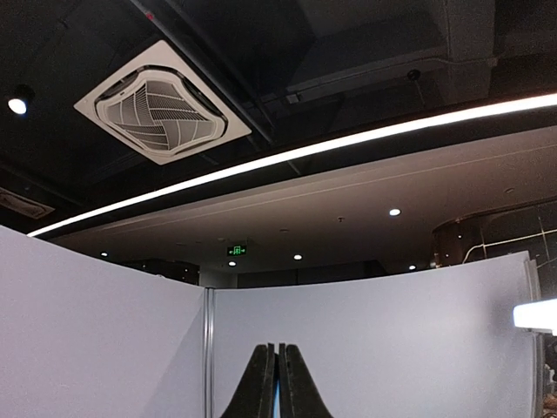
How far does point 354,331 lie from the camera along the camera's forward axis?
785 millimetres

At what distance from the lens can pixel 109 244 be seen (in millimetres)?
4241

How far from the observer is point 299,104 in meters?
2.40

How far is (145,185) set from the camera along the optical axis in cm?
297.1

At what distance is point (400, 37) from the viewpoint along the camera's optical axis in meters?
1.66

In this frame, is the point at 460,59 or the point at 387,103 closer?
the point at 460,59

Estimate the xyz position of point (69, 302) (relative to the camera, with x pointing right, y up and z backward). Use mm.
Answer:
(-487, -229, -557)

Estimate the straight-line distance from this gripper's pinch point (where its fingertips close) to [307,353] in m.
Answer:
0.83

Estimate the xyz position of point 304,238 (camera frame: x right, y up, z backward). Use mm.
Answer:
(352, -414, -3698)

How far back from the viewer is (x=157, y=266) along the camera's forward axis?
4831 millimetres

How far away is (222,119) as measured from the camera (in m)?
1.89

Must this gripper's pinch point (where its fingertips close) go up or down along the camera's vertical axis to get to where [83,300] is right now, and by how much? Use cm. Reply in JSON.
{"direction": "down", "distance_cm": 18.1}

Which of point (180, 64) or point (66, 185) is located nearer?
point (180, 64)

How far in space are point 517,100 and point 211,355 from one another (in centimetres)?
222.7

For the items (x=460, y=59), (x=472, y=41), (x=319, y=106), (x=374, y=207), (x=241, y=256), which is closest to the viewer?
(x=472, y=41)

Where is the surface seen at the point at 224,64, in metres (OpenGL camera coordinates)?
(-0.334, 0.905, -1.742)

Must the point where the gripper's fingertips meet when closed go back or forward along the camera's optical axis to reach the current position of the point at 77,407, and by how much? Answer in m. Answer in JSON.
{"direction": "forward", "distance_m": 0.393}

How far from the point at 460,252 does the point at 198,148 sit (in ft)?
10.84

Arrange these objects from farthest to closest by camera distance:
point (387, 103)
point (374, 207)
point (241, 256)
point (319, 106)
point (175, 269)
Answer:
point (175, 269), point (241, 256), point (374, 207), point (319, 106), point (387, 103)

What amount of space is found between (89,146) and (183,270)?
2.83m

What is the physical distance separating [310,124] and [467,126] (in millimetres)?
1354

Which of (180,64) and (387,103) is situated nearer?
(180,64)

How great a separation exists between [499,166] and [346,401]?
2556mm

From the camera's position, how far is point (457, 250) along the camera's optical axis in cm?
328.3

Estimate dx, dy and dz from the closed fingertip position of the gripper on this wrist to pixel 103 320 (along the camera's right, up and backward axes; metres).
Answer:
(-0.441, -0.241, -0.538)

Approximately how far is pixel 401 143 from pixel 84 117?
278.3cm

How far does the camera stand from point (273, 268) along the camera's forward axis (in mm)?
4883
